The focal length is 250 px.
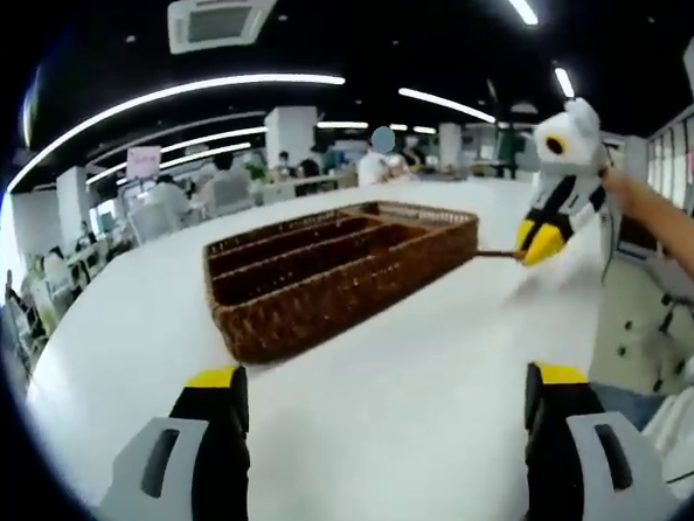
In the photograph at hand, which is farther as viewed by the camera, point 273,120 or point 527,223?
point 273,120

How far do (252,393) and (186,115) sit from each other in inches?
202.67

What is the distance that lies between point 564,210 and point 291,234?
34.5 centimetres

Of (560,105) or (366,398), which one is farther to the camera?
(560,105)

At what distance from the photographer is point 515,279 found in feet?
0.78

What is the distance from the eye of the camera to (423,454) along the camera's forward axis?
0.09 metres

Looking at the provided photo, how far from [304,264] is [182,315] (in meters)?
0.17

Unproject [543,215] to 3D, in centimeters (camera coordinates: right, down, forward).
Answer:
(21.1, -5.1, 20.3)

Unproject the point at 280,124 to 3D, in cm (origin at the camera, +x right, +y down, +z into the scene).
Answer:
(-119.4, -232.6, 370.6)

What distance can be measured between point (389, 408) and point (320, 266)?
18.9cm

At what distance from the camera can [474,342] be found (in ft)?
0.54

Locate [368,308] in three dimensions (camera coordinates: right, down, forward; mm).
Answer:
(20, 46, 230)

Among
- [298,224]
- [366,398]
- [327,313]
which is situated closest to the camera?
[366,398]

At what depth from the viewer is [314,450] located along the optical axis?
0.347 feet

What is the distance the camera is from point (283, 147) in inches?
150.50

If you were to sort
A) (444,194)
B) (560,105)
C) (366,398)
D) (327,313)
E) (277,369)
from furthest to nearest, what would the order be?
(560,105) > (444,194) > (327,313) > (277,369) > (366,398)

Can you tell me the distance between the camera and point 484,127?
13.525 ft

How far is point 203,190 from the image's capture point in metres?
2.10

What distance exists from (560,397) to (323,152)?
4.18m

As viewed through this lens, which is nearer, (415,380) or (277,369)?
(415,380)

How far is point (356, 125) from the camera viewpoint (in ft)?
14.54

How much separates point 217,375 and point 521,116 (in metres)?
5.41

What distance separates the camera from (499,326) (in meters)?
0.18
